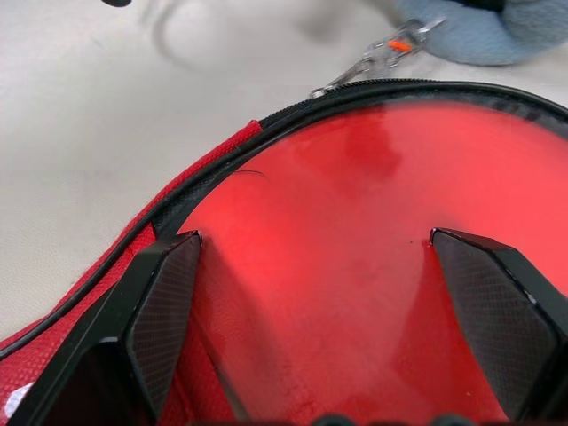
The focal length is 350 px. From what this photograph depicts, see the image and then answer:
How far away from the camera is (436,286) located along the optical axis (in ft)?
0.322

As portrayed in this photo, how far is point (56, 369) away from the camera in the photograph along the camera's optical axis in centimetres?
5.5

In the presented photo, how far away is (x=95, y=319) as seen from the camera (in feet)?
0.204

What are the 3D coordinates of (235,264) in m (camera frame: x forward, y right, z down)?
(0.100, -0.012, 0.015)

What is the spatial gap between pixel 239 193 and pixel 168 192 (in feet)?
0.071

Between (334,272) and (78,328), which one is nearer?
(78,328)

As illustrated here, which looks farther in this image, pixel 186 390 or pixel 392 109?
pixel 392 109

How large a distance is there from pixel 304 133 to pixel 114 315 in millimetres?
83

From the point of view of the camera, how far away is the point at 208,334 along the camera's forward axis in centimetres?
9.1

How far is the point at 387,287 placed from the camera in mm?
99

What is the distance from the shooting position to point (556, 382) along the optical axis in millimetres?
59

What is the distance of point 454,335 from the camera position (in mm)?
90

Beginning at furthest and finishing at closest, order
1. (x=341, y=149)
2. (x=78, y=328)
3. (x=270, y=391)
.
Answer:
1. (x=341, y=149)
2. (x=270, y=391)
3. (x=78, y=328)

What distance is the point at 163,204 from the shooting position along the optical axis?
0.106 m

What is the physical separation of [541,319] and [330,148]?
2.97 inches

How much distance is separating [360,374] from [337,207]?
48 mm

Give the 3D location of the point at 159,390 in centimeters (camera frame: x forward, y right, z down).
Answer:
(6.9, -2.4, 3.5)

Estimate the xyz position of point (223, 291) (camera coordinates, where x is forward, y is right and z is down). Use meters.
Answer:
(0.096, -0.015, 0.022)

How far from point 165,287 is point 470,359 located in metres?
0.076

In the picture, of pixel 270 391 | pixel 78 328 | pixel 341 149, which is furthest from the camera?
pixel 341 149

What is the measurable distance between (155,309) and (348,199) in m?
0.067

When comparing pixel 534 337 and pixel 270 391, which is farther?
pixel 270 391

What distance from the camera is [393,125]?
0.399ft
